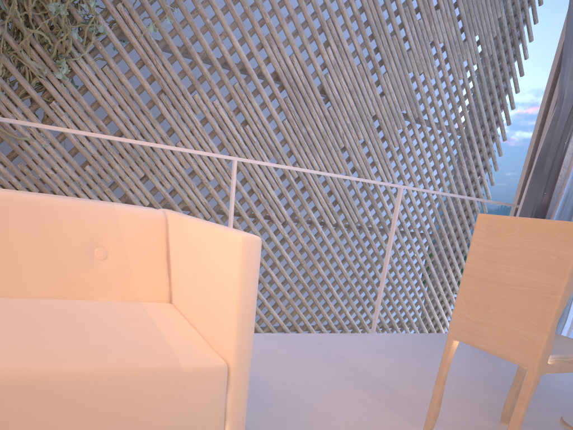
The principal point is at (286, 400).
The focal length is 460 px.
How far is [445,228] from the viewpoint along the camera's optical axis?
4.06m

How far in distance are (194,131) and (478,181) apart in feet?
8.10

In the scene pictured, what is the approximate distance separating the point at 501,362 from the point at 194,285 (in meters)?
1.17

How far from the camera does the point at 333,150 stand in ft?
10.0

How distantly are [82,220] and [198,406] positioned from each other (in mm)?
418

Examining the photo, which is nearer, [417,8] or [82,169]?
[82,169]

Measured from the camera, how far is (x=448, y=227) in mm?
3867

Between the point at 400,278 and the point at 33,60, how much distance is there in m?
2.74

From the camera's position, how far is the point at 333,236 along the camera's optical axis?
10.9 feet

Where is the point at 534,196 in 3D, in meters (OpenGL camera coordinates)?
(0.85, 0.70, -1.57)

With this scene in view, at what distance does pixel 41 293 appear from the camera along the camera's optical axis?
0.72 m

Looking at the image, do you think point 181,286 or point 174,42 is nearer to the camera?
point 181,286

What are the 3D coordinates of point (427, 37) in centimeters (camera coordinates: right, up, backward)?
(95, 242, -308)

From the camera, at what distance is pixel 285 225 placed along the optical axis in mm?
3145

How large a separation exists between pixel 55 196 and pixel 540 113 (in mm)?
1715

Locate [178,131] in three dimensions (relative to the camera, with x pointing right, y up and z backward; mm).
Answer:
(-596, 1477, -2535)

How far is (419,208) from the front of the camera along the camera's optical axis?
12.1 ft

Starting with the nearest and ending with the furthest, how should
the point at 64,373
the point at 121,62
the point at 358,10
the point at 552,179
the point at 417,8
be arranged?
the point at 64,373, the point at 552,179, the point at 358,10, the point at 417,8, the point at 121,62

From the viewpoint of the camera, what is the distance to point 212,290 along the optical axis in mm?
593

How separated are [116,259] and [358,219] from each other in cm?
293

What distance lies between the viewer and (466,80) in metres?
3.37

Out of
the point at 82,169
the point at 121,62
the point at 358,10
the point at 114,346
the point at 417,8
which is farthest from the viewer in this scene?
the point at 121,62
